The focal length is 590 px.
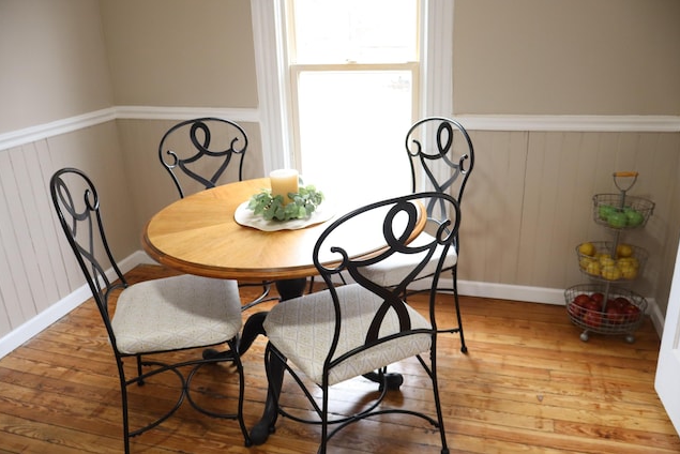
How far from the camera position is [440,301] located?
3024 millimetres

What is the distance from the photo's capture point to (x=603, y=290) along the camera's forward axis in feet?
9.38

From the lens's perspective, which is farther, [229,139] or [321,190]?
[229,139]

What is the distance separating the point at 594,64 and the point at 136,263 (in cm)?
273

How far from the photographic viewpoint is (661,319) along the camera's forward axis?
8.75 ft

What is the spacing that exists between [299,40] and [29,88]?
129cm

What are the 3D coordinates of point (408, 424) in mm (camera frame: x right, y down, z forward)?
(252, 726, 2159)

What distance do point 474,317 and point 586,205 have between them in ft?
2.46

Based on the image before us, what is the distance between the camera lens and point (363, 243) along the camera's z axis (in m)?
1.85

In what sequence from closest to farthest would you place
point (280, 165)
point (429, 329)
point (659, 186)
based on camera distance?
point (429, 329), point (659, 186), point (280, 165)

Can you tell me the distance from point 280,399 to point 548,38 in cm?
191

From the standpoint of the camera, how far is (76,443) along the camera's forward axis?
2.13 metres

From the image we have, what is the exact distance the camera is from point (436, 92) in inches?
109

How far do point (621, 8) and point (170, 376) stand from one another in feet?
8.04

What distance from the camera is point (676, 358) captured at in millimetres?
2025

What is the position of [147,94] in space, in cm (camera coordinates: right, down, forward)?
(-106, -73, 324)

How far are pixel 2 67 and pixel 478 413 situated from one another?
2466mm

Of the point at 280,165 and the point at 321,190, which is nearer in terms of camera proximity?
the point at 321,190

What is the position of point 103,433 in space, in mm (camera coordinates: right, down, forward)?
(-876, 763, 2176)

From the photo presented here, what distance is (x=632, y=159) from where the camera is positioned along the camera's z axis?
2645mm

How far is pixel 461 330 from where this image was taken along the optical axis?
2.59 m

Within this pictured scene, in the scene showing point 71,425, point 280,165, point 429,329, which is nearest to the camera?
point 429,329

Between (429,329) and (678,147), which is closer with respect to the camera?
(429,329)
